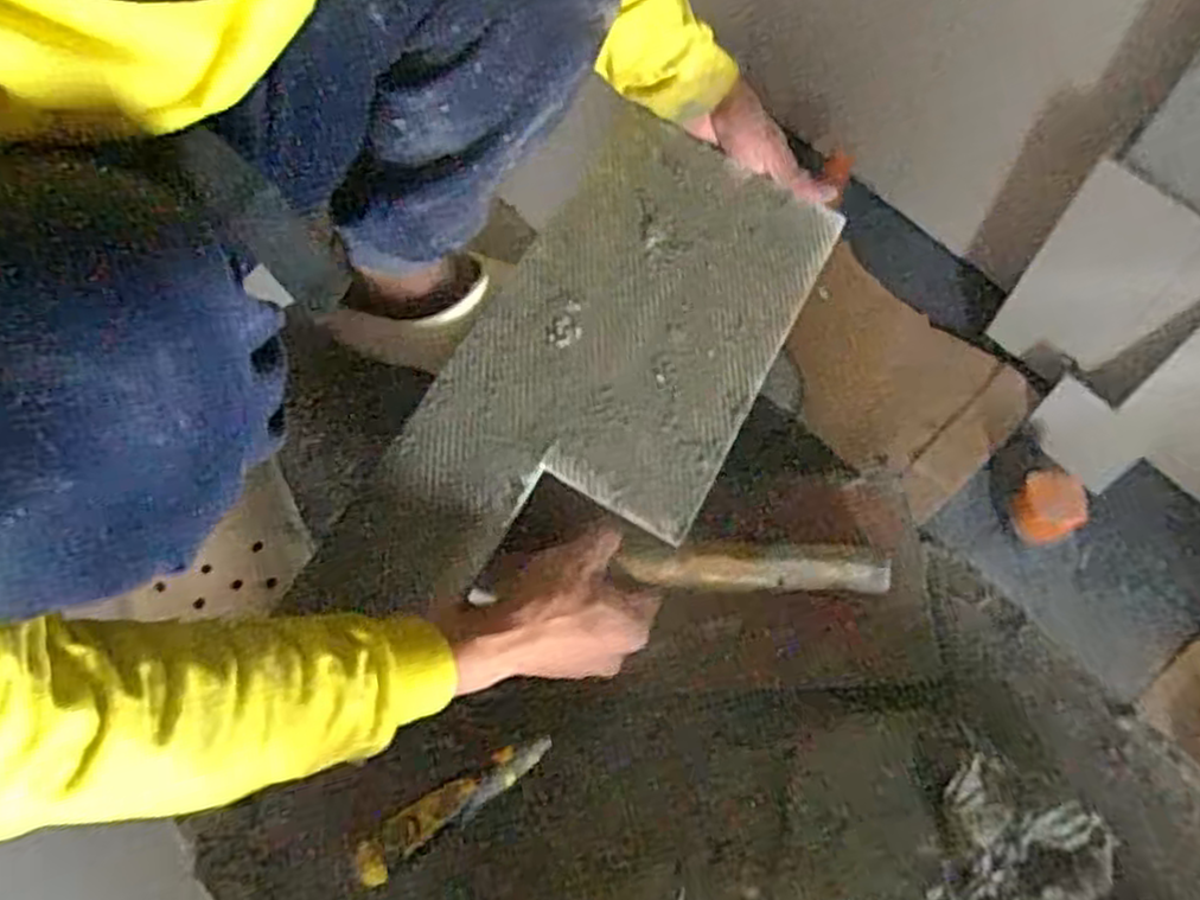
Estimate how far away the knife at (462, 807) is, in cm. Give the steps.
Edges: (357, 880), (547, 736)
Physical span across the line of sight ≈ 13.9 cm
Span in pixels = √((547 − 357)² + (880 − 736)²) = 238 px
Focal length ≈ 860 px
Distance = focal length × physical span ÷ span in pixels = 860 × 13.9 ÷ 238 = 50.2 cm
